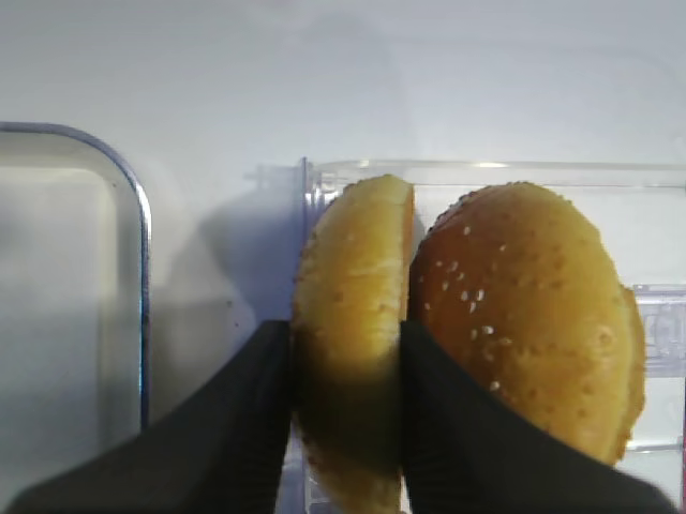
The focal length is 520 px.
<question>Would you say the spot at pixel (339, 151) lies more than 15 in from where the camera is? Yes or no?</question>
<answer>No</answer>
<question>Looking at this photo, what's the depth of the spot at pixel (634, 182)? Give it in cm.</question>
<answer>Roughly 22.3 cm from the viewpoint.</answer>
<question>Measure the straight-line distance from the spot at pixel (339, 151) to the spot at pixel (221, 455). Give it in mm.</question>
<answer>151 mm</answer>
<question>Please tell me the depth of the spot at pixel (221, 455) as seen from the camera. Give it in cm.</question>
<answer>Depth: 6.6 cm.</answer>
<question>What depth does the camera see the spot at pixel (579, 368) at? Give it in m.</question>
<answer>Roughly 0.110 m.</answer>
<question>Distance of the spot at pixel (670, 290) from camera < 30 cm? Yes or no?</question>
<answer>Yes</answer>
